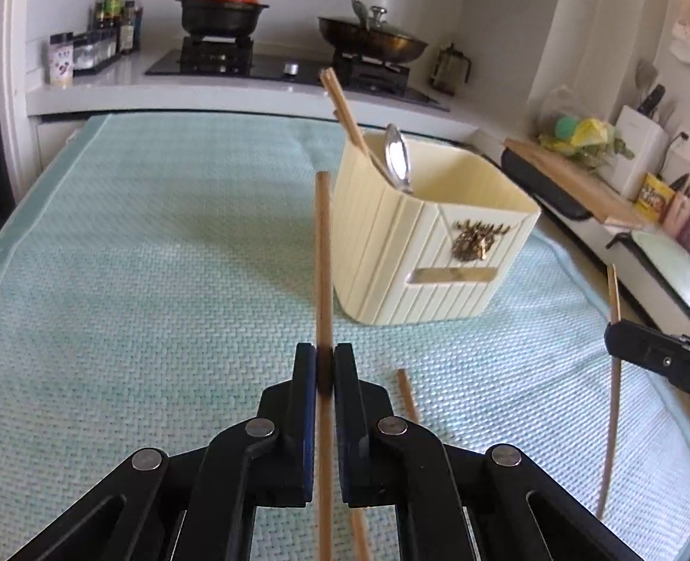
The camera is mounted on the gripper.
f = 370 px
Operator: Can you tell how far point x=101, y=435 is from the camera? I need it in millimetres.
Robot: About 181 millimetres
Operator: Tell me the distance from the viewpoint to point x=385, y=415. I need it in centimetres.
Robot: About 9 centimetres
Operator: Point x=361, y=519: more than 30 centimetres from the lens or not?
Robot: Nope
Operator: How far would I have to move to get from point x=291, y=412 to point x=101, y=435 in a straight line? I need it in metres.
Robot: About 0.18 metres
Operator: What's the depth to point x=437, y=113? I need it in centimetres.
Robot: About 82 centimetres
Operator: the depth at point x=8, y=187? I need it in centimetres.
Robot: About 50 centimetres
